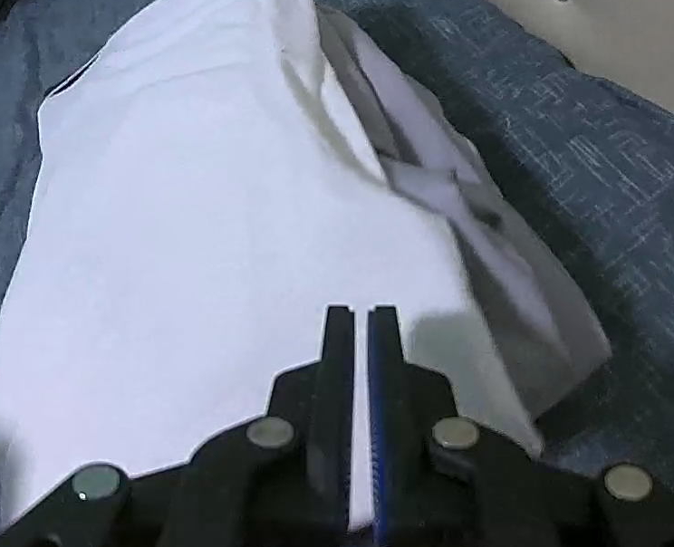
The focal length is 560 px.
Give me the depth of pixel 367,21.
37.5 cm
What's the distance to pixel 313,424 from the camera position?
8.9 cm
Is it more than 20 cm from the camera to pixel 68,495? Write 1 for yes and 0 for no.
0
